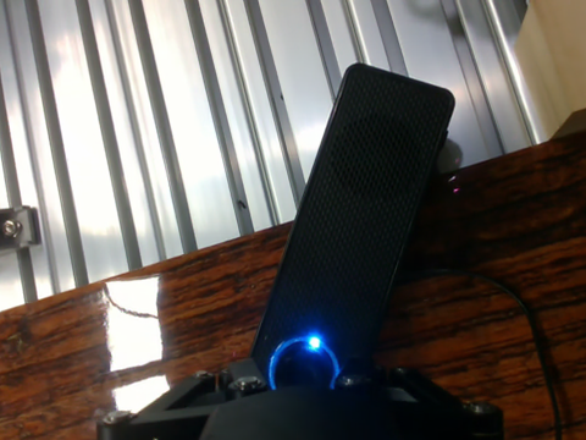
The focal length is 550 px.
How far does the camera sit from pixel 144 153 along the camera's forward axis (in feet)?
1.243

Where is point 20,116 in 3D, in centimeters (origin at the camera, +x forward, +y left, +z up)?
(40.6, 19.7, 7.4)

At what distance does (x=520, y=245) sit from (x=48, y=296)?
30.8cm

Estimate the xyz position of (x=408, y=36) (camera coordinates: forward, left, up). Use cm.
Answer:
(34.2, -7.2, 11.5)

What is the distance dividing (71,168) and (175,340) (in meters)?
0.142

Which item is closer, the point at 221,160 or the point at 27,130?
the point at 221,160

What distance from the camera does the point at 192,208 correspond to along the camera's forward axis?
36.6 cm

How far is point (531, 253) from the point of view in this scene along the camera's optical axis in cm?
31.0

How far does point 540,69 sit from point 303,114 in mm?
141

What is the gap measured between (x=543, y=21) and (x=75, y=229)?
12.38 inches

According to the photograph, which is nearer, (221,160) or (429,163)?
(429,163)

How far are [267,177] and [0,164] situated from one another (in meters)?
0.200

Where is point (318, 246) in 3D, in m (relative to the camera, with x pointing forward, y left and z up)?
(0.276, -0.013, -0.013)

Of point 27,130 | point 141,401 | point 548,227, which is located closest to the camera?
point 548,227

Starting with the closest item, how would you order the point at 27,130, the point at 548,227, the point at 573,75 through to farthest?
the point at 573,75 < the point at 548,227 < the point at 27,130

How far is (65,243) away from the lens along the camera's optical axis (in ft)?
1.265

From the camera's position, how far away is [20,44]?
412 mm

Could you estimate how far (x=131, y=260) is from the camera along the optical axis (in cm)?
37.2

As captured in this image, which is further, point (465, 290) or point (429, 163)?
point (465, 290)

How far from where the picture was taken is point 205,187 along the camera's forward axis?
0.366 metres

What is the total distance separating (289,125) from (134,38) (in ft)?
0.431

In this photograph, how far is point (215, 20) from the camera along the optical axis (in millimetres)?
376

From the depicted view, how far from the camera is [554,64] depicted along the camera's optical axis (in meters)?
0.265
